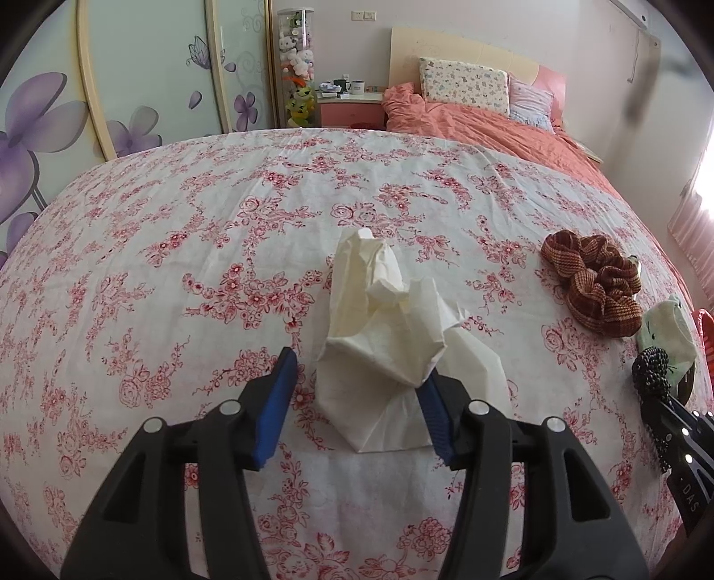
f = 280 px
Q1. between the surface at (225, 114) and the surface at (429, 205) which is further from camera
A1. surface at (225, 114)

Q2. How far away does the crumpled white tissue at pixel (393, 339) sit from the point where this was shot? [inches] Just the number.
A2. 3.8

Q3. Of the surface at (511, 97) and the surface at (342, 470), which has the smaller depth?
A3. surface at (342, 470)

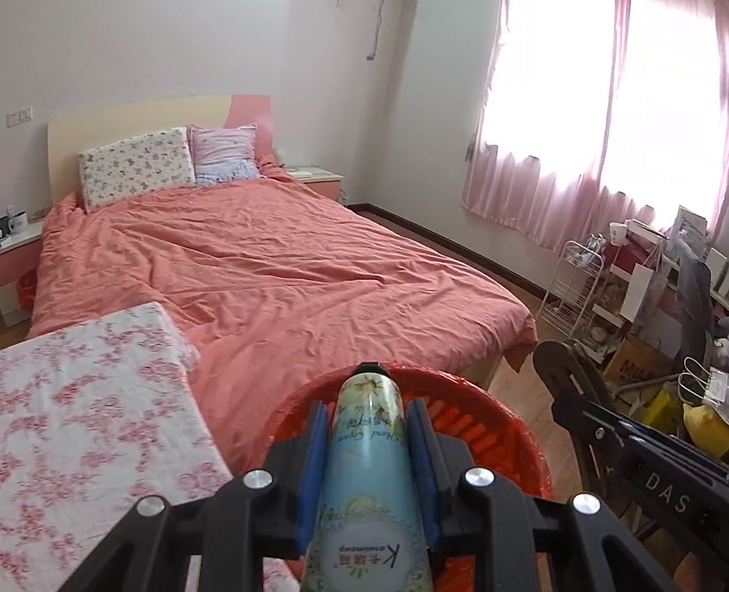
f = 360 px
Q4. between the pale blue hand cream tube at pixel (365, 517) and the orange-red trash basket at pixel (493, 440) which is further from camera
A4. orange-red trash basket

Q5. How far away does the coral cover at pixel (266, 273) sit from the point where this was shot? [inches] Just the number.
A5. 42.6

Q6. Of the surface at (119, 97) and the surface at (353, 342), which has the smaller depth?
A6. surface at (353, 342)

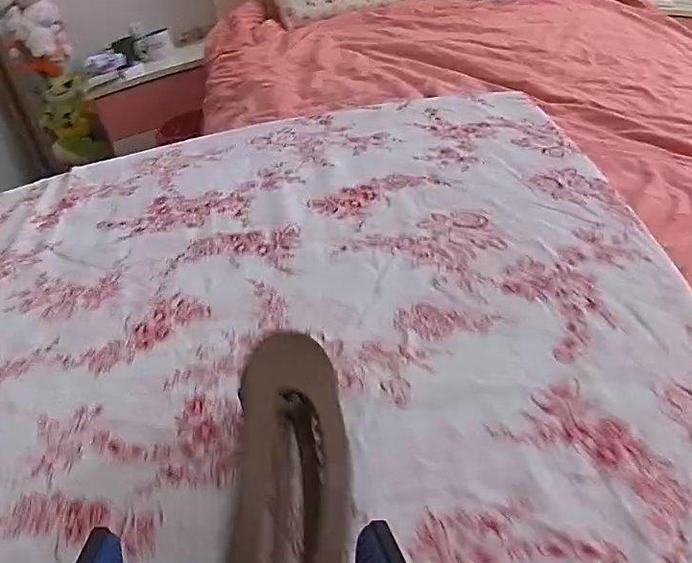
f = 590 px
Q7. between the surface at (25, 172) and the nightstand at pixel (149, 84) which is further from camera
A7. surface at (25, 172)

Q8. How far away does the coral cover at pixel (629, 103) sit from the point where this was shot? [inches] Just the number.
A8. 41.2

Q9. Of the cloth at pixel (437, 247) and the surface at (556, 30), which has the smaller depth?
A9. cloth at pixel (437, 247)

